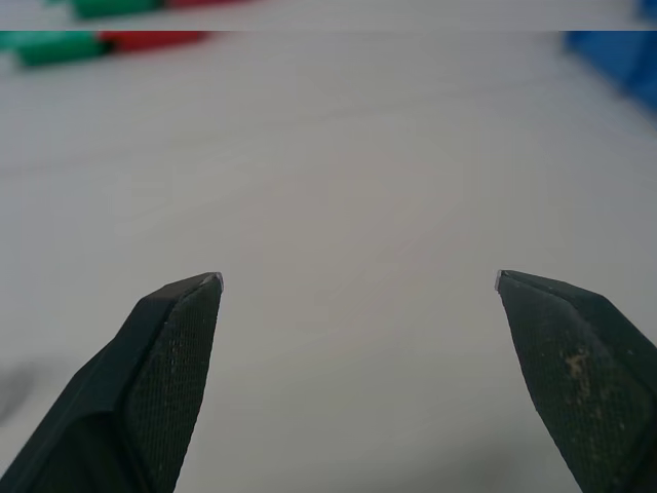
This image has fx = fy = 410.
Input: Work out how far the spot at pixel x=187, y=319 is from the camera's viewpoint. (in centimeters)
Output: Approximately 7.9 cm
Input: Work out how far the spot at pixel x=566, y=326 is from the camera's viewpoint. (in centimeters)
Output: Approximately 7.3 cm
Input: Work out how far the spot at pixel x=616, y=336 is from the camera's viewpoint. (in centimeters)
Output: Approximately 6.5 cm
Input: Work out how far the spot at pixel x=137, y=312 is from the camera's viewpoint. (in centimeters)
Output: Approximately 7.3 cm
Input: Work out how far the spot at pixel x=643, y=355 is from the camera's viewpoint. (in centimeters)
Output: Approximately 6.1 cm
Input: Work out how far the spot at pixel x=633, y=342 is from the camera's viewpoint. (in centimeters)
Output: Approximately 6.4 cm
